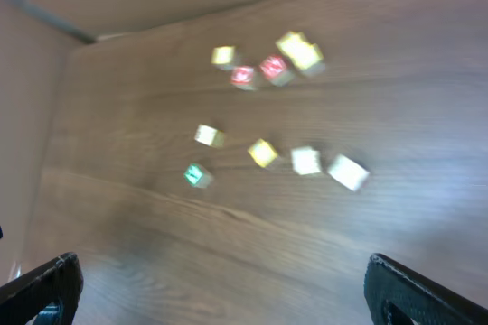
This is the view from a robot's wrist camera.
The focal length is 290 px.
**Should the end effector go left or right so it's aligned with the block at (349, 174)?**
Right

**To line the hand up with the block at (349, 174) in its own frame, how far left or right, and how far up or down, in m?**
Right: 0.156 m, then down: 0.094 m

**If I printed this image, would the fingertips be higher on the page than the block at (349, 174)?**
No

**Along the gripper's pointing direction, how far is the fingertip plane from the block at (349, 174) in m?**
0.252 m

